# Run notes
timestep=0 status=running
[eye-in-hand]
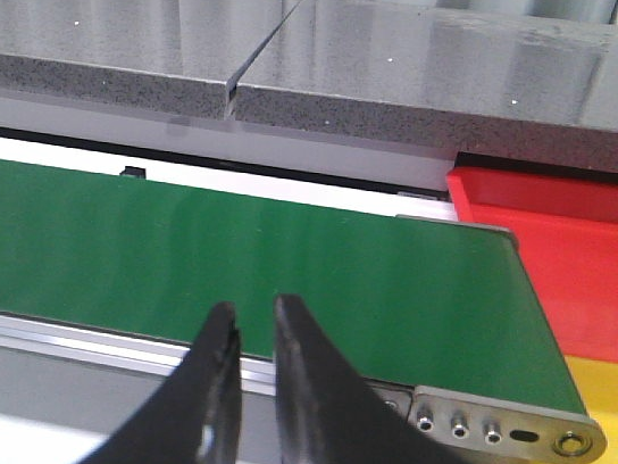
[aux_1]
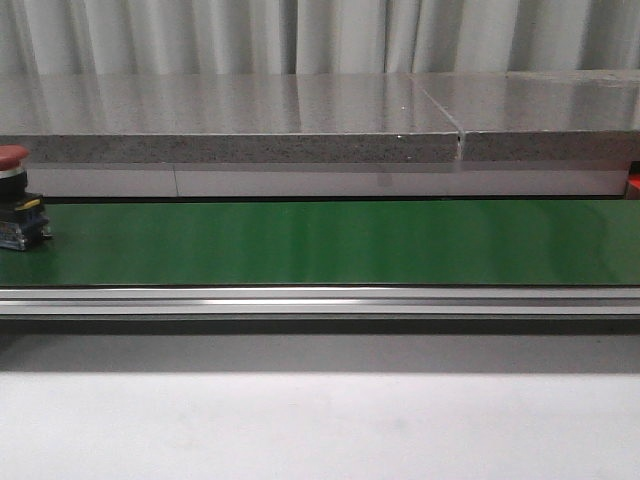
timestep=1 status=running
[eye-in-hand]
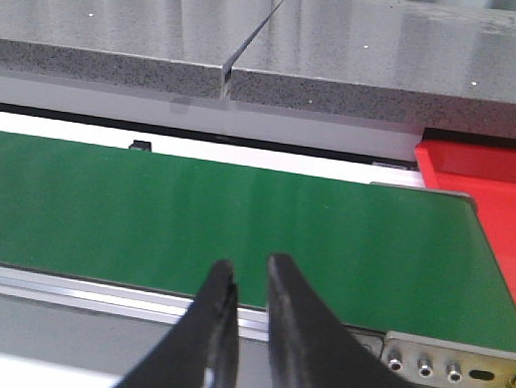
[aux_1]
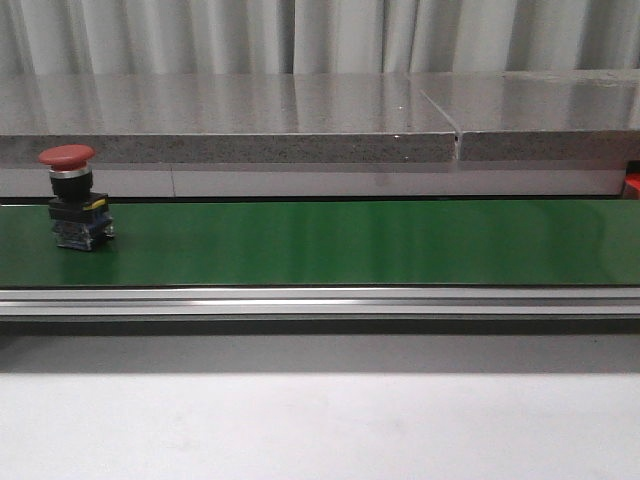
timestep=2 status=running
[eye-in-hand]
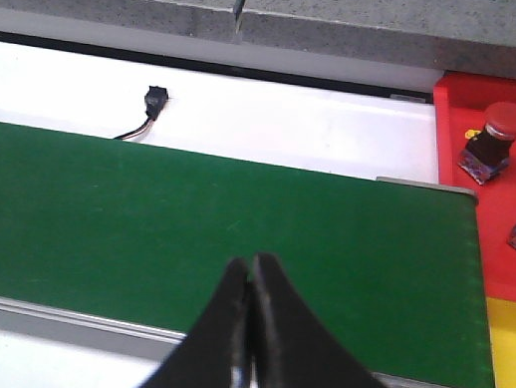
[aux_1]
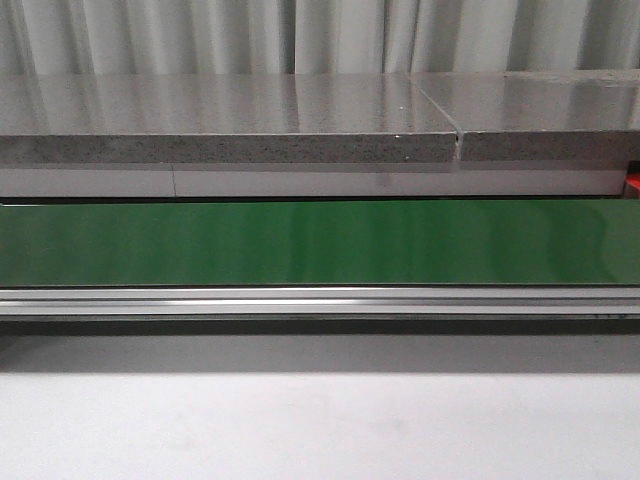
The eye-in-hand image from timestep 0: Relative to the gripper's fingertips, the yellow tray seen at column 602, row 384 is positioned 0.202 metres right, 0.152 metres down and 0.173 metres forward.
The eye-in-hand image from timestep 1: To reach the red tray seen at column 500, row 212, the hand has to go right.
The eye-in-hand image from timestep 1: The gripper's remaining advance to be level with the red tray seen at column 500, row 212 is 0.342 metres.
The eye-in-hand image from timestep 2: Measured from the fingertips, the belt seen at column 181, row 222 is 0.258 metres away.
